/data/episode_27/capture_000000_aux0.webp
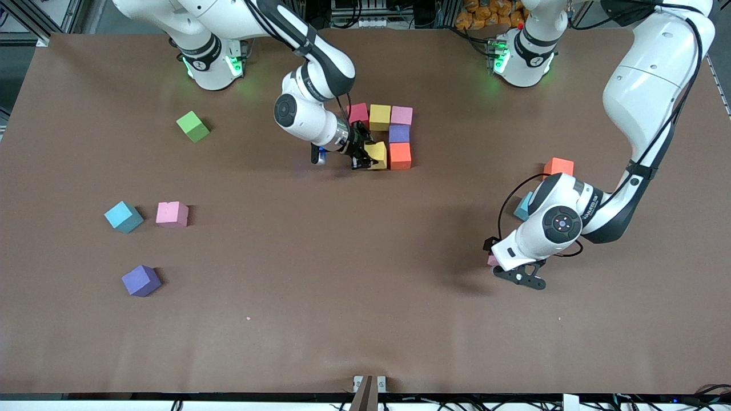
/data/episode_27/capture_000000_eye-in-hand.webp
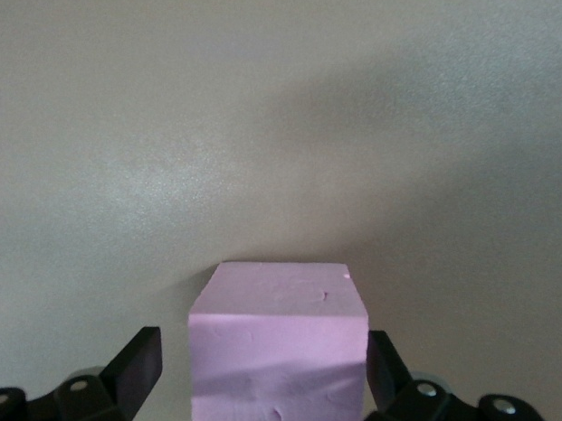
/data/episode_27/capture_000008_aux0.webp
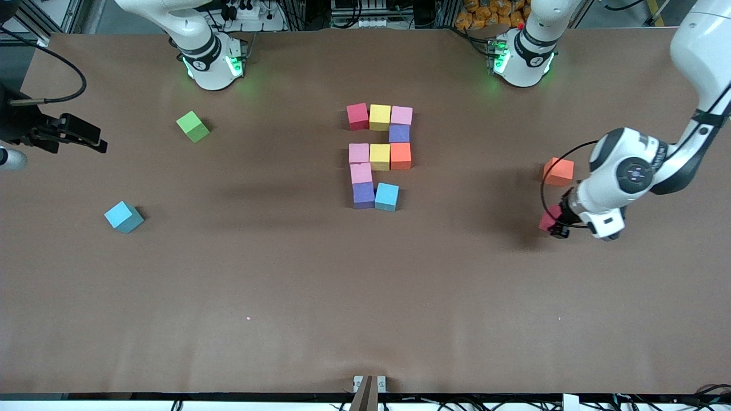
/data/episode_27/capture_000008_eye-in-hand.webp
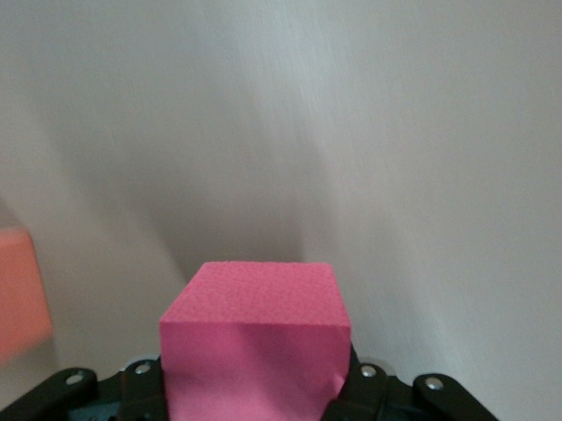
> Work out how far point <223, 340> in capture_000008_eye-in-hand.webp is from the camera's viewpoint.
10.8 centimetres
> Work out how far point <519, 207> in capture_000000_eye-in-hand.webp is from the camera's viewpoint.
16.7 centimetres
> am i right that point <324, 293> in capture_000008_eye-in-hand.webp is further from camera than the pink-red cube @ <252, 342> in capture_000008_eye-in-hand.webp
Yes
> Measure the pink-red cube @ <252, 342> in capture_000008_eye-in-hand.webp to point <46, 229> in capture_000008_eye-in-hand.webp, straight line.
17.1 centimetres
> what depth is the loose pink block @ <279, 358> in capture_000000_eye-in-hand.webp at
12.4 centimetres
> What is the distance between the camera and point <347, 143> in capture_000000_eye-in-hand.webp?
16.7 centimetres
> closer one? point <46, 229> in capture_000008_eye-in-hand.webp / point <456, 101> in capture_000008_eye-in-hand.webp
Point <456, 101> in capture_000008_eye-in-hand.webp
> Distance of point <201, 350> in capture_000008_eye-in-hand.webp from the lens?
10.9 centimetres
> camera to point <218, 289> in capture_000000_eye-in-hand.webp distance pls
14.6 centimetres
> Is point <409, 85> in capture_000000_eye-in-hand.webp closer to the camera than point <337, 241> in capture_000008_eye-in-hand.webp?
Yes
